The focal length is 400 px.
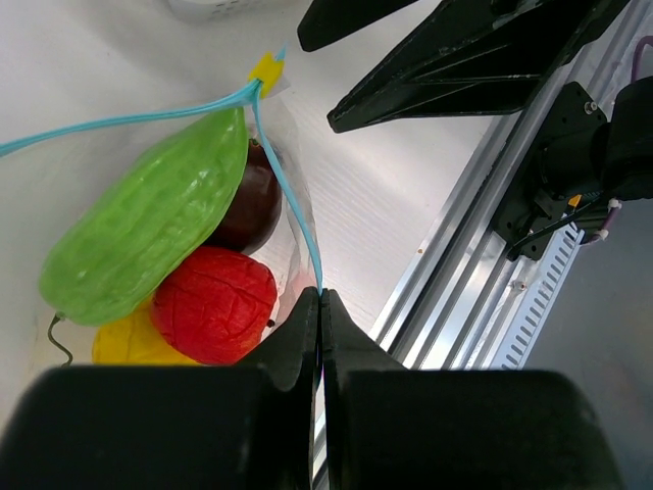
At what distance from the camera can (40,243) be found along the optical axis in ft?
0.856

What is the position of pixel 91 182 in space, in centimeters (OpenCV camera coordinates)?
(-16.3, -4.6, 27.2)

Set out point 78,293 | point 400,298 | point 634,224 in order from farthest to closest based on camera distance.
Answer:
point 634,224
point 400,298
point 78,293

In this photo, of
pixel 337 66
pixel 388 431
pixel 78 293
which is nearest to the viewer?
pixel 388 431

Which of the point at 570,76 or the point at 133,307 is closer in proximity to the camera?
the point at 133,307

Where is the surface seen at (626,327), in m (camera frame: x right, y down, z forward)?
(0.355, 0.093, 0.466)

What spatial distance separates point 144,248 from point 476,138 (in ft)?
1.093

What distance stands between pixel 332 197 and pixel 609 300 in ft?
1.186

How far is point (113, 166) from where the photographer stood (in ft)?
0.909

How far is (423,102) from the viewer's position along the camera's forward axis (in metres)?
0.164

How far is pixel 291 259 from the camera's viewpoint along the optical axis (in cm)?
32.1

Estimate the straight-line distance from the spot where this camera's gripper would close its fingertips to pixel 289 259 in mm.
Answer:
174

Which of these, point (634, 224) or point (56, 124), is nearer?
point (56, 124)

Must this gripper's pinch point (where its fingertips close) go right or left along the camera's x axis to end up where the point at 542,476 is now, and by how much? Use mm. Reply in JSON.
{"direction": "right", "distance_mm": 17}

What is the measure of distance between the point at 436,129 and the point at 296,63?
0.143m

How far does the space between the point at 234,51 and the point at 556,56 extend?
0.812 ft

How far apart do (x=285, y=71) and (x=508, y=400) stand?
1.090ft

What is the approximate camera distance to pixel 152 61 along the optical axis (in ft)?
0.941

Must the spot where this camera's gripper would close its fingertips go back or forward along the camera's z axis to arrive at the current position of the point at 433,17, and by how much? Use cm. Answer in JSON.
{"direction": "back", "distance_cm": 2.6}

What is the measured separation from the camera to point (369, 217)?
348mm

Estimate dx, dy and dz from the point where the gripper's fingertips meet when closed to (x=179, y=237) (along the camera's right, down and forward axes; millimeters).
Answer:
(-67, -25, 33)

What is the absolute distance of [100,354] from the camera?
221mm

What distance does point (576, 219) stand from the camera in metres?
0.444

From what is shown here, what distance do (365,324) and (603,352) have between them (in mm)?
308

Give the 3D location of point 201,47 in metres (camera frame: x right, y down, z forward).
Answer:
(-0.096, -0.153, 0.299)

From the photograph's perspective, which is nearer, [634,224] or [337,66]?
[337,66]

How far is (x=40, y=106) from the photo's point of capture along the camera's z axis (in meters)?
0.262
